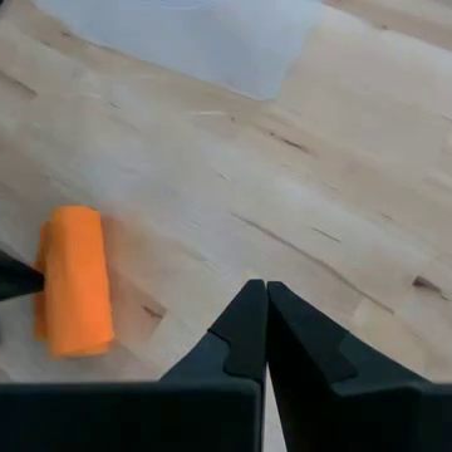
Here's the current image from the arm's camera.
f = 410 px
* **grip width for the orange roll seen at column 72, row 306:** 4.7 centimetres
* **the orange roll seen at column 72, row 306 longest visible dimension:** 11.3 centimetres
